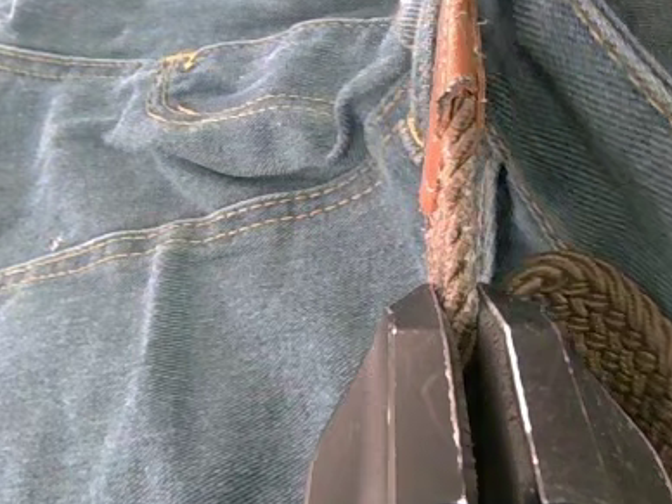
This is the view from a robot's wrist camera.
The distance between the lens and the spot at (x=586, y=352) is 4.0 inches.
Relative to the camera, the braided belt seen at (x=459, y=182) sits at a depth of 3.6 inches.
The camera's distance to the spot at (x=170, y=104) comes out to 8.5 inches.
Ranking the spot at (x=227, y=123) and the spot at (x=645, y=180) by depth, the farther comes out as the spot at (x=227, y=123).
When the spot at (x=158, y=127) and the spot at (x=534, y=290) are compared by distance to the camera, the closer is the spot at (x=534, y=290).
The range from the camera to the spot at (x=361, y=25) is 7.6 inches.
